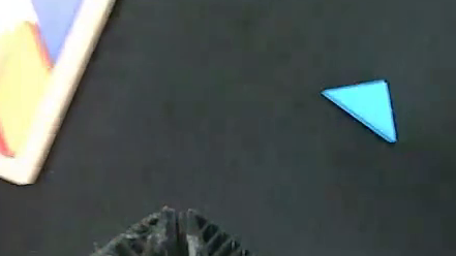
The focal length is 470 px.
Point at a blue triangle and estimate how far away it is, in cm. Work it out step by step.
Position in the image: (366, 100)
Edge pixels: (357, 118), (384, 81)
Apparent size = √((384 - 357)² + (118 - 81)²) = 46 px
True size ≈ 2.9 cm
Depth = focal length × true size / apparent size = 470 × 2.9 / 46 = 29.6 cm
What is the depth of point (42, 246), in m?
0.268
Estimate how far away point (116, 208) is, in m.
0.270
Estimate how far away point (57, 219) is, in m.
0.268
